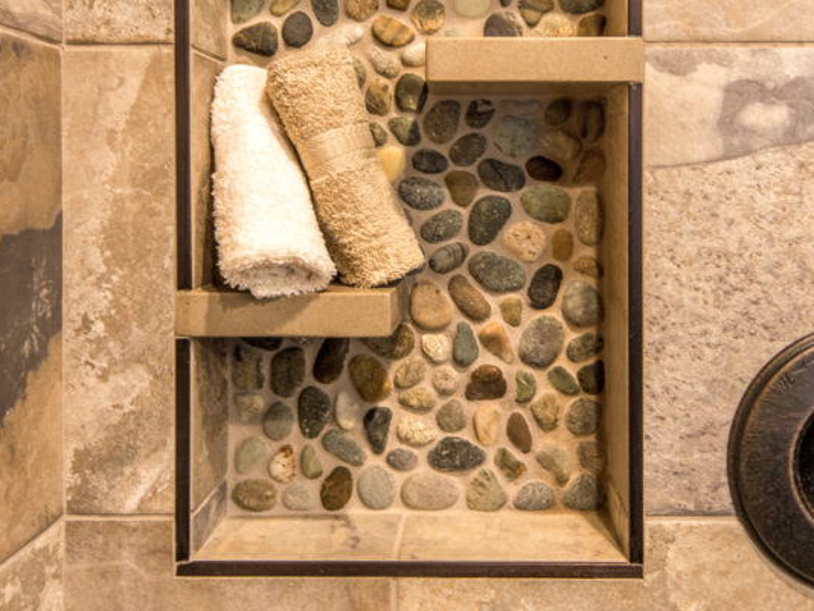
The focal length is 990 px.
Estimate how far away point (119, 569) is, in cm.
64.2
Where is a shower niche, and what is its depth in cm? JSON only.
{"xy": [467, 162], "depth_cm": 70.2}
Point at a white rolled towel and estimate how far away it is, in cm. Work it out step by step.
Location: (261, 195)
Opposite edges: (229, 64), (285, 296)
Size in pixels = √((285 - 229)² + (296 - 64)²) = 239 px
Real size ≈ 15.1 cm
Depth = focal length · real size / size in pixels = 990 · 15.1 / 239 = 62.5 cm
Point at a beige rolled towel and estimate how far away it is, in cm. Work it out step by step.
Location: (343, 166)
Opposite edges: (299, 54), (387, 282)
Size in pixels = √((387 - 299)² + (282 - 54)²) = 244 px
Real size ≈ 15.8 cm
Depth = focal length · real size / size in pixels = 990 · 15.8 / 244 = 64.1 cm
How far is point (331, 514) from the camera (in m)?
0.70
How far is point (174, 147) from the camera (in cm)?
64.4
